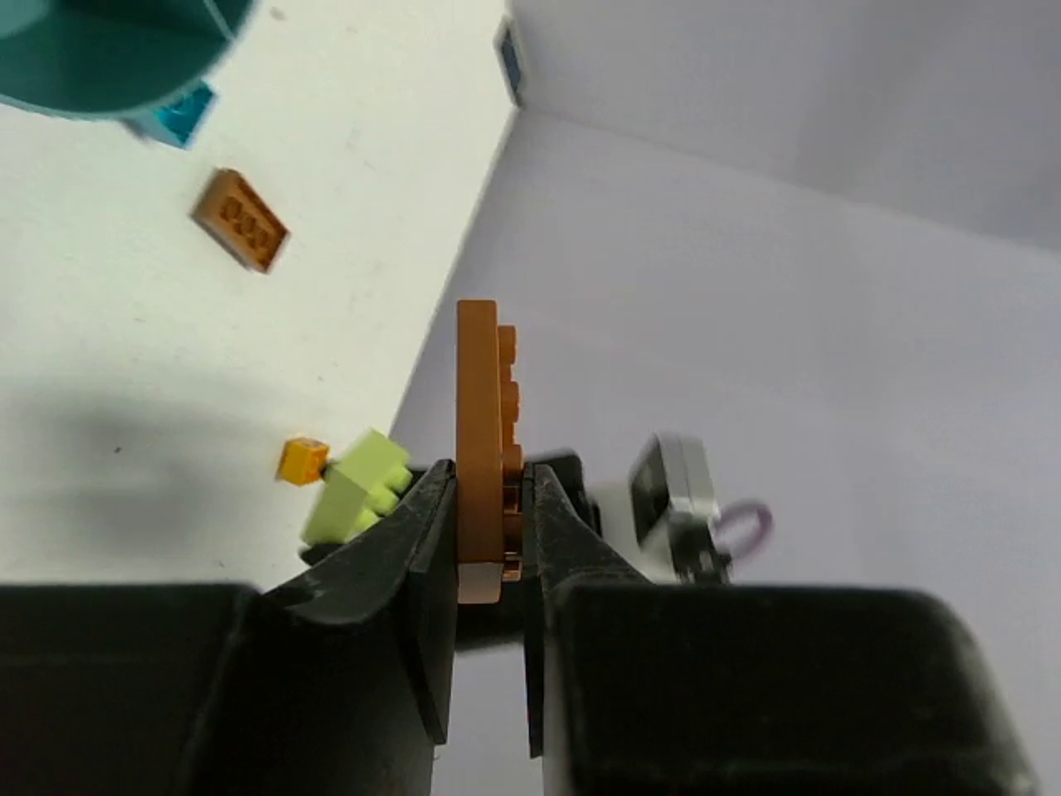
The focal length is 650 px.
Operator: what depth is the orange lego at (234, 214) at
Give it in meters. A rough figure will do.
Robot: 0.36 meters
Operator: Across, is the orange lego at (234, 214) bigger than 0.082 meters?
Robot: nope
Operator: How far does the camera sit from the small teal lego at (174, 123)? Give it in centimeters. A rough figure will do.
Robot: 29 centimeters
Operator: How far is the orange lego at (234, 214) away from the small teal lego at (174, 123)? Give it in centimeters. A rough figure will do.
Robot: 8 centimeters
